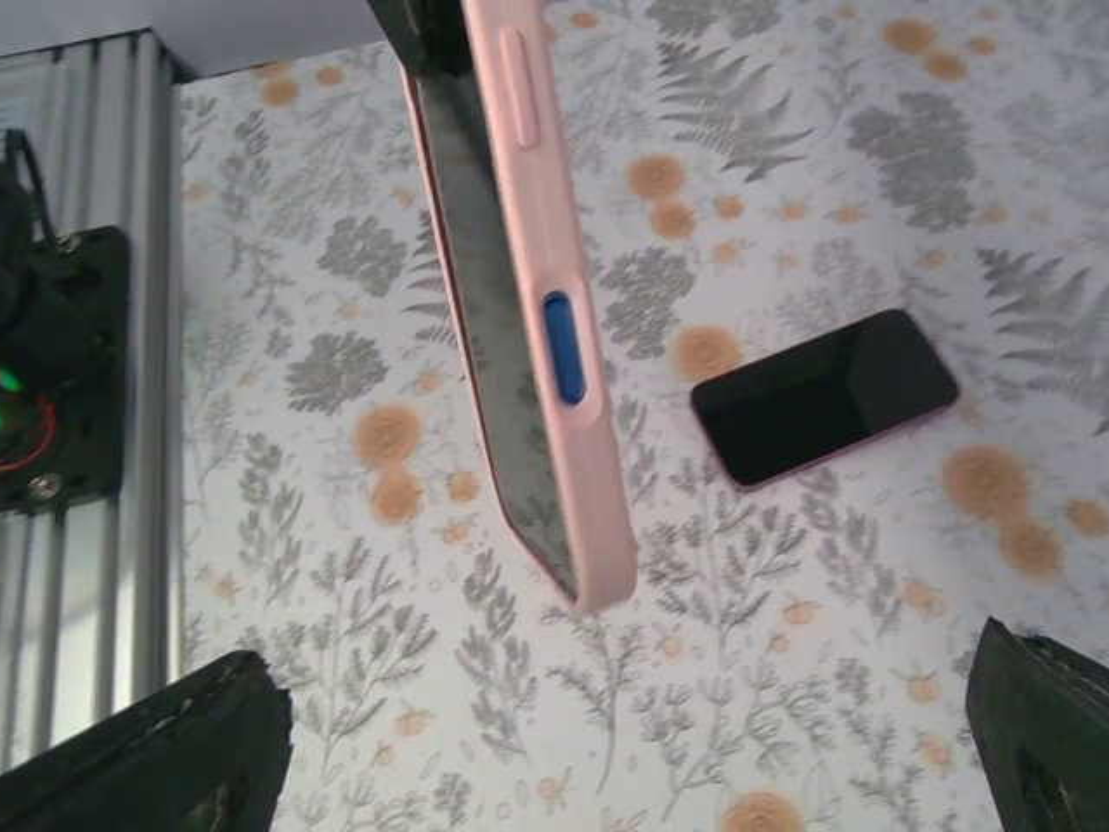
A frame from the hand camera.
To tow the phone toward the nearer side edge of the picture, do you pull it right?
yes
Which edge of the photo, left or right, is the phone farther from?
left
